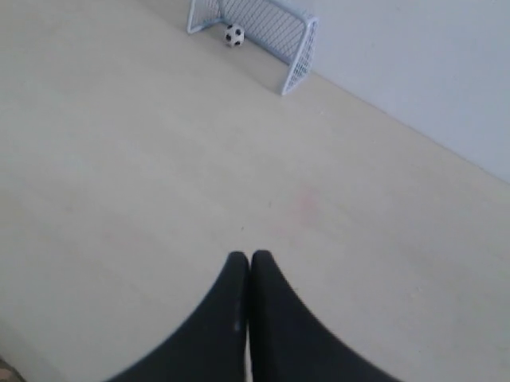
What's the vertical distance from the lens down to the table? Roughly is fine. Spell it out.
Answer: Three hundred seventy millimetres
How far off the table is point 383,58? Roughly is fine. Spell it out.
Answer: Eighty-six millimetres
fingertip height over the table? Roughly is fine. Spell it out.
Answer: Two hundred sixty-two millimetres
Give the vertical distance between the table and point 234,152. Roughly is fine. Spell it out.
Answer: Zero millimetres
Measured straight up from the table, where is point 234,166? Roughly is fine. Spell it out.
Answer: Zero millimetres
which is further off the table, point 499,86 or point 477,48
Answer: Point 477,48
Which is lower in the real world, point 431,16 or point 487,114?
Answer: Point 487,114
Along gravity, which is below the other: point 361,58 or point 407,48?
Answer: Point 361,58
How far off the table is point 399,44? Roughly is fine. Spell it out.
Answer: One hundred seventeen millimetres
